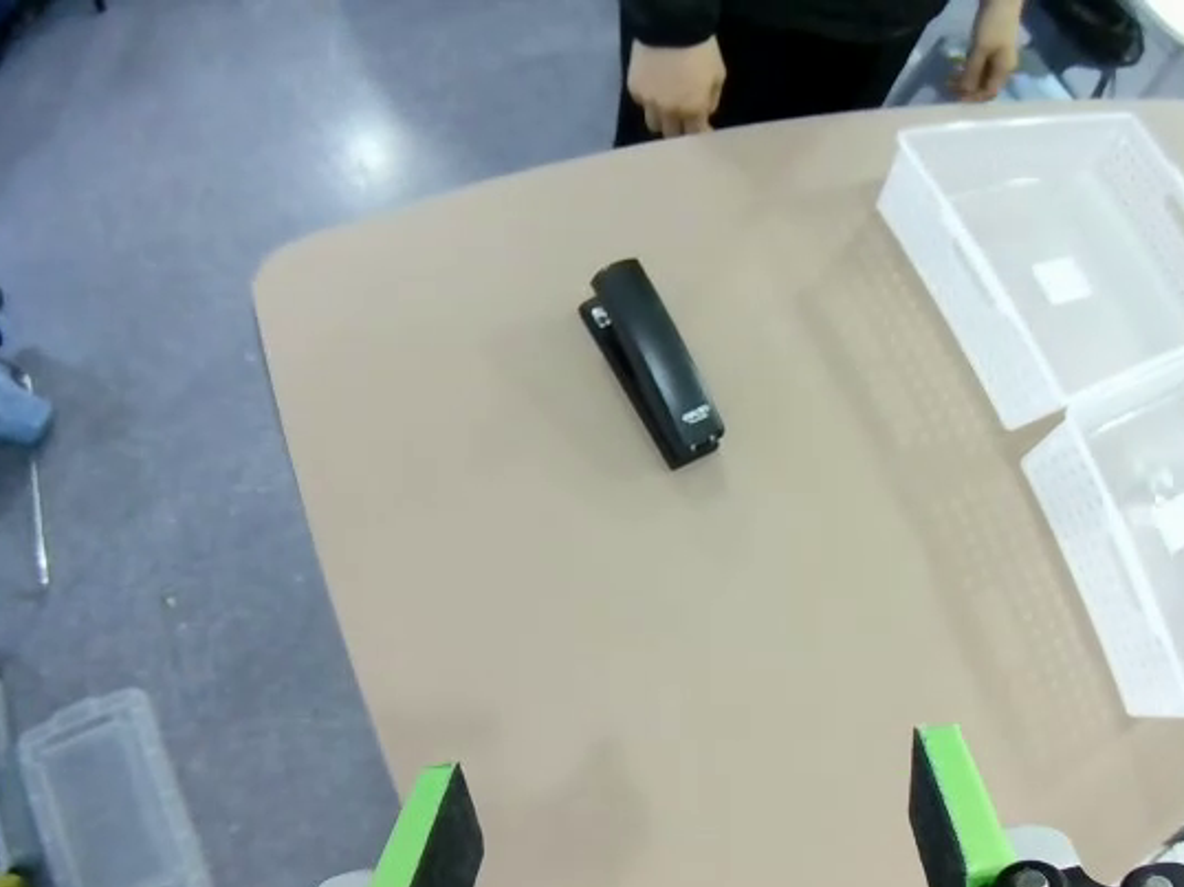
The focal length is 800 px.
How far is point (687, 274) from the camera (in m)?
0.498
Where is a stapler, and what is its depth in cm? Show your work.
Location: (656, 364)
Edges: (600, 272), (706, 457)
Apparent size = √((706 - 600)² + (457 - 272)²) = 213 px
True size ≈ 12.0 cm
Depth = focal length × true size / apparent size = 800 × 12.0 / 213 = 45.1 cm
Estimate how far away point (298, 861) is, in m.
1.202
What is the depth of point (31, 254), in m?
1.449
